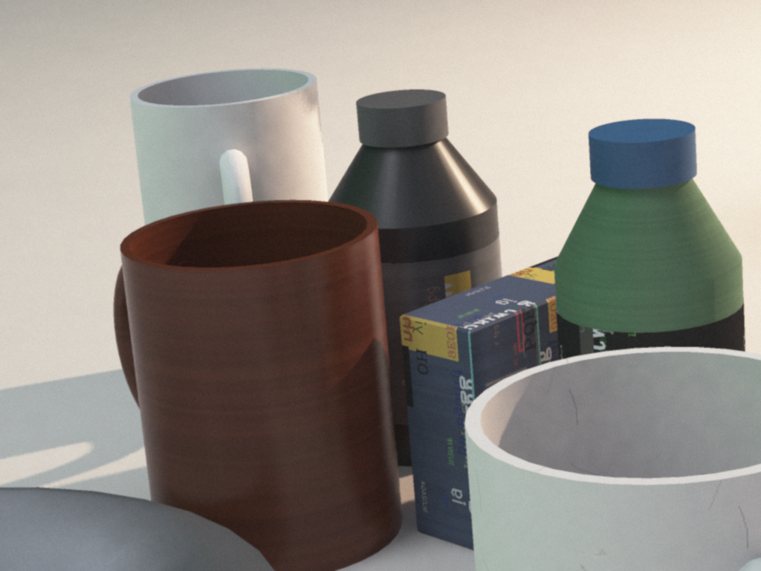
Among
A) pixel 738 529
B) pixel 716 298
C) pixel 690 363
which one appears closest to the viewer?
pixel 738 529

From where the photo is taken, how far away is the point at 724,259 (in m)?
0.559

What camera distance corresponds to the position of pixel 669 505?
0.356m

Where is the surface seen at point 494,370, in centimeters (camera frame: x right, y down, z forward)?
(3.4, 2.5, 59.0)

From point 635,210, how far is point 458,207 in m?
0.110

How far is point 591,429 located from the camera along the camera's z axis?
1.400 feet

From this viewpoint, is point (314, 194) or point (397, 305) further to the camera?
point (314, 194)

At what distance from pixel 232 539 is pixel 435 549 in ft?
0.230

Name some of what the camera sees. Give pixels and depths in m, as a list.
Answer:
- mug (265,375): 0.577 m

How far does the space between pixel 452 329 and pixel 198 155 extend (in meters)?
0.168

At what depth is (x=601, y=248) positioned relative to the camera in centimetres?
55.8

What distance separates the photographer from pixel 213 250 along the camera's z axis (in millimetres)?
640

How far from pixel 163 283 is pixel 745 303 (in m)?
0.316

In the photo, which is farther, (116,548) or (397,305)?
(397,305)

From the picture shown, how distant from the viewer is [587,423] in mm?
426

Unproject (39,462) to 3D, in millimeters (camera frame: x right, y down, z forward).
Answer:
(-120, 62, 705)

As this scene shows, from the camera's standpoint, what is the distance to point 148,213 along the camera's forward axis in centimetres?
74.3

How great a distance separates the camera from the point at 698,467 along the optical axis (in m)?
0.429
